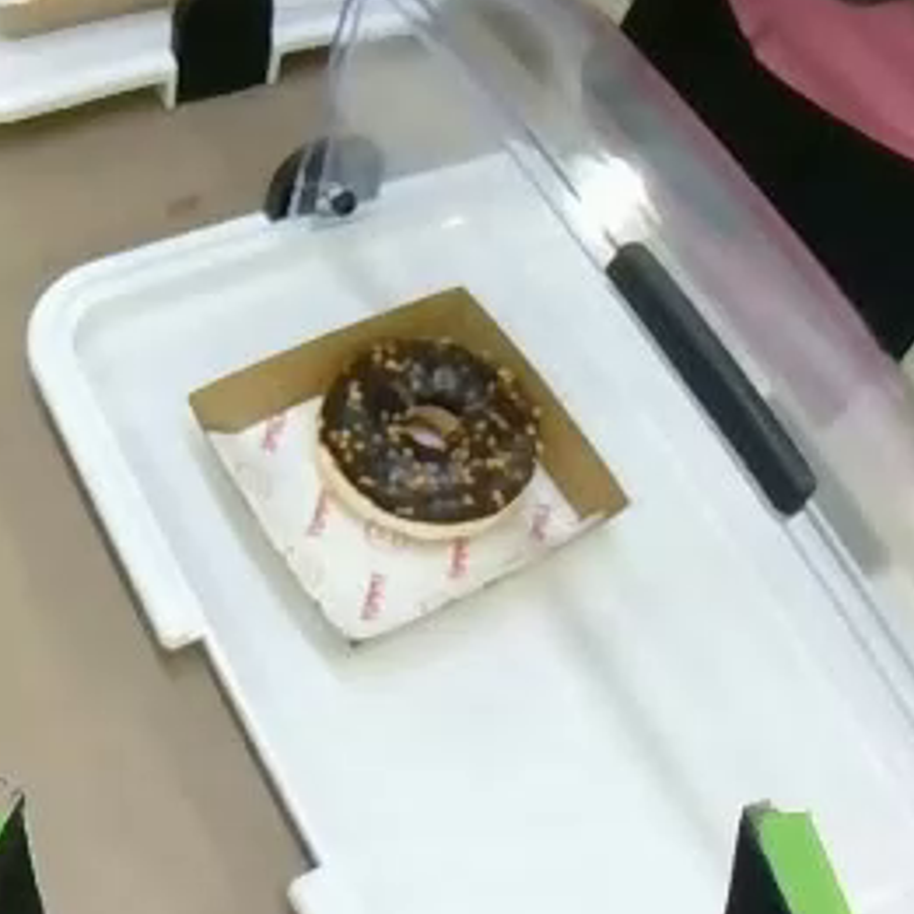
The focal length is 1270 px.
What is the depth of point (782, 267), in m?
0.403
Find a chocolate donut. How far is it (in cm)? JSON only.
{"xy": [421, 425], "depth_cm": 52.7}
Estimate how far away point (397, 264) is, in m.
0.598
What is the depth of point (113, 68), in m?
0.608
